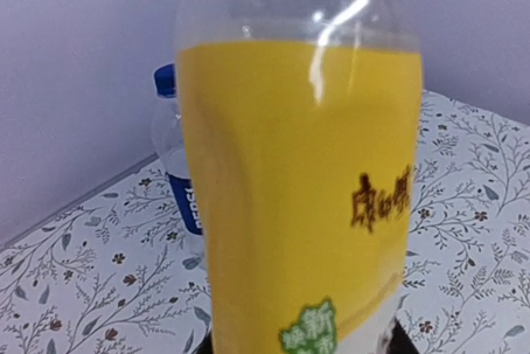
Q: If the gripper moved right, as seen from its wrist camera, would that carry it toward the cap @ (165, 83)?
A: No
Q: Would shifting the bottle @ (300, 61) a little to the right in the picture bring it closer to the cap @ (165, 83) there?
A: No
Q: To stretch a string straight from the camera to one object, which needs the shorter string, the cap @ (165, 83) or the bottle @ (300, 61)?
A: The bottle
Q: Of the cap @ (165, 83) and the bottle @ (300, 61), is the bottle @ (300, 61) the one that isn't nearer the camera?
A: No
